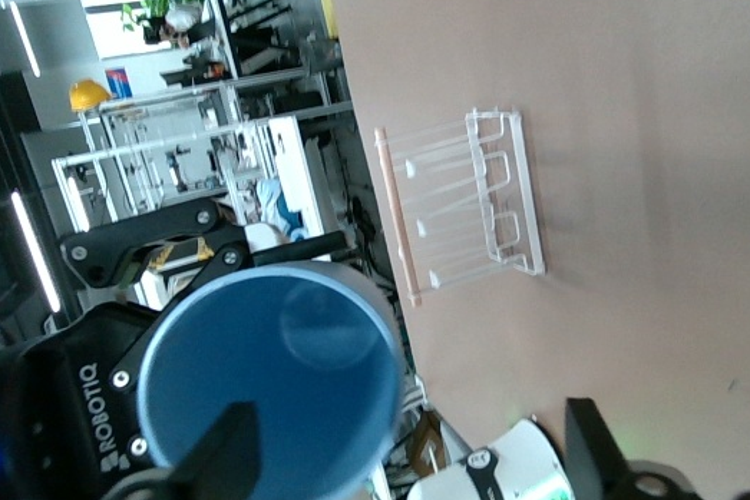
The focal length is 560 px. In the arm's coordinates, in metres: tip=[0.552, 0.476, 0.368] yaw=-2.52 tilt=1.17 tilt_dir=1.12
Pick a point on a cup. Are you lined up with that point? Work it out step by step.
Cup: at (271, 367)
Spot straight below the gripper: right of the image
Offset right in the image ~ -0.053 m
Offset up in the image ~ -0.017 m
Image right, in the arm's axes = (cos(yaw), sin(yaw)) = (cos(-2.52), sin(-2.52)) = (-0.813, -0.582)
Image up, in the arm's axes = (-sin(yaw), cos(yaw)) = (0.582, -0.813)
Move = offset right * image right + offset up * image up = -0.053 * (-0.813, -0.582) + (-0.017) * (0.582, -0.813) = (0.033, 0.045) m
Target = tip + move = (0.552, 0.476) + (0.033, 0.045) = (0.585, 0.521) m
Distance to move = sqrt(0.033**2 + 0.045**2) = 0.056 m
Lined up (within 0.02 m)? 0.056 >= 0.02, so no
